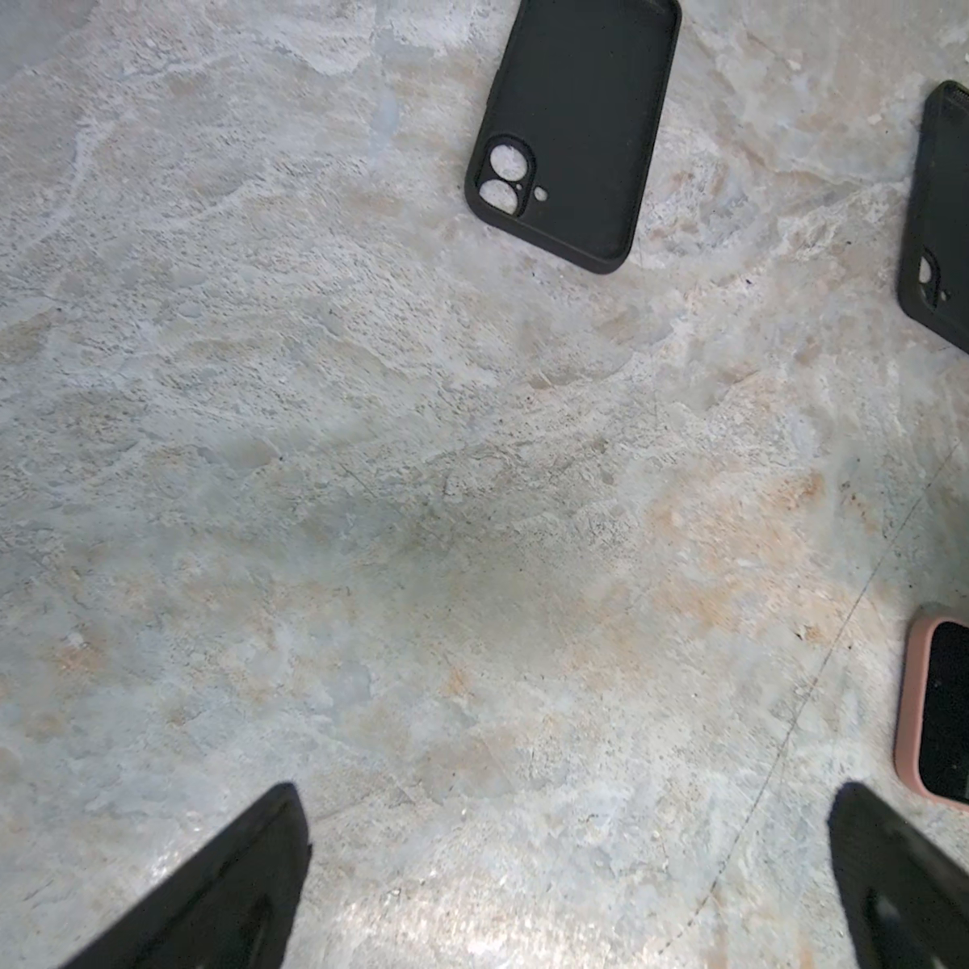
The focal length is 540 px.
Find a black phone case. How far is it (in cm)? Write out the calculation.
Pixel: (577, 92)
Endpoints: (487, 103), (654, 140)
Size in the image = √((654 - 487)² + (140 - 103)²) = 171 px
Actual size ≈ 7.8 cm
Depth = focal length × actual size / size in the image = 540 × 7.8 / 171 = 24.6 cm
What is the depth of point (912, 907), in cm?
7.1
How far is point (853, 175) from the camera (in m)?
0.29
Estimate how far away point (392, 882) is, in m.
0.18
